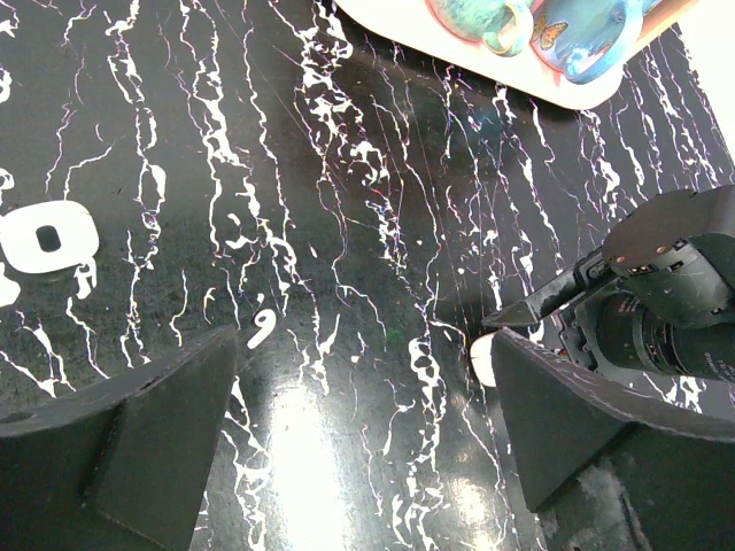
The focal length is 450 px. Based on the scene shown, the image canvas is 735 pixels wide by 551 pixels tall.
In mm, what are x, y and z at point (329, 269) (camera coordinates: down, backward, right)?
(-9, -379, -34)

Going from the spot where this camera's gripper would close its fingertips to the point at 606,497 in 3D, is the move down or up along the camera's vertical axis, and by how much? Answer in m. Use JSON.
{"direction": "down", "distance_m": 0.019}

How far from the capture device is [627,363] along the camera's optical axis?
1.005 feet

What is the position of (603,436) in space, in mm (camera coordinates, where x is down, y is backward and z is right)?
(28, -79, 42)

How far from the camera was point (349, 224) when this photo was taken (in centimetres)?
39.7

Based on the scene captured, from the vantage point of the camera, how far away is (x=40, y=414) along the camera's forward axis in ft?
0.242

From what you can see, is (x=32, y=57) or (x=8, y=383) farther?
(x=32, y=57)

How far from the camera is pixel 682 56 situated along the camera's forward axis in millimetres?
664

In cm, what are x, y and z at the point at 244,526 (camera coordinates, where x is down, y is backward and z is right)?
(17.2, -31.0, -8.7)

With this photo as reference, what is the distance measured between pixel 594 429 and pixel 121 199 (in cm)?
35.2

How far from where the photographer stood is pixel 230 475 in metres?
0.315

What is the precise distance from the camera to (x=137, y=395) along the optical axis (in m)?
0.086

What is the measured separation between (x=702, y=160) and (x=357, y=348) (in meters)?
0.575

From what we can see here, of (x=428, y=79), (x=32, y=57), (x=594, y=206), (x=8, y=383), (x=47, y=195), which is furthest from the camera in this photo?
(x=594, y=206)

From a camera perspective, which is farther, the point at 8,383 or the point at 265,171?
the point at 265,171

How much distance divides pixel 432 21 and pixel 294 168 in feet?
0.719

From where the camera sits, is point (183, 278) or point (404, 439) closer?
point (183, 278)

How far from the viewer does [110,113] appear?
0.348 metres

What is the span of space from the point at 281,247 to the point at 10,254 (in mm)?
181

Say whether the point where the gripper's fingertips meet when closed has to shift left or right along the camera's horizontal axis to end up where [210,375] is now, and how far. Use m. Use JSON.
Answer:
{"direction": "left", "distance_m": 0.042}

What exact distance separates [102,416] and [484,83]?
0.521 meters

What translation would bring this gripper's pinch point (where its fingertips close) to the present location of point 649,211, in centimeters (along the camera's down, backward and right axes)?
(-5.7, -9.5, 15.6)

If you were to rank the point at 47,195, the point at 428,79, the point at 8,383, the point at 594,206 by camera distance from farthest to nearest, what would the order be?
the point at 594,206 > the point at 428,79 > the point at 47,195 > the point at 8,383

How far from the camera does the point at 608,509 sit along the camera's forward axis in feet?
0.255

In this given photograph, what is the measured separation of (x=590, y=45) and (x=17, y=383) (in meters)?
0.566

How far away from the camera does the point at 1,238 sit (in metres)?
0.286

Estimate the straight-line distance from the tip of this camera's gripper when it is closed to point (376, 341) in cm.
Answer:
23.2
